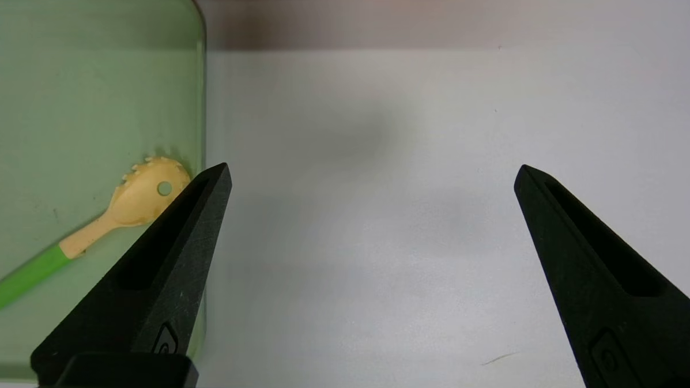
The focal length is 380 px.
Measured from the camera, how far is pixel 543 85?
249 millimetres

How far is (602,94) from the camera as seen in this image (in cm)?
24.9

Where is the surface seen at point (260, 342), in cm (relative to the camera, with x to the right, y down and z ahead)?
(-5.8, 10.2, 25.7)

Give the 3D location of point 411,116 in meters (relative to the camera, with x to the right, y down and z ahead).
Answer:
(0.045, -0.052, 0.251)

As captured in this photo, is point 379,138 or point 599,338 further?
point 379,138

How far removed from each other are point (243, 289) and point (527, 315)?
19.3 cm

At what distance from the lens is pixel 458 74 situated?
0.821 ft

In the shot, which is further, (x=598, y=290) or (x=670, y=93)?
(x=670, y=93)

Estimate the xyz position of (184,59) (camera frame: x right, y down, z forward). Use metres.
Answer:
(-0.109, -0.091, 0.251)

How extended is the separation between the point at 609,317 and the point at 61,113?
316mm

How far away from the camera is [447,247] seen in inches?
9.94

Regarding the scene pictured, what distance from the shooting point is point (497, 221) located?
252 millimetres

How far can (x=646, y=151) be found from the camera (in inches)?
9.79

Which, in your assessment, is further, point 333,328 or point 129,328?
point 333,328

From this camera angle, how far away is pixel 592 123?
0.25 meters

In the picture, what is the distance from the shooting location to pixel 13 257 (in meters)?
0.26

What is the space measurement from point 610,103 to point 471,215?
11.8 cm

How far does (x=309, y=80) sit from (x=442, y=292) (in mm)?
169

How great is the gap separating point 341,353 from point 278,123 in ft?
0.53

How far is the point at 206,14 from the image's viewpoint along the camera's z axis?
0.827ft

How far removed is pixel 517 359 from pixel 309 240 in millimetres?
162
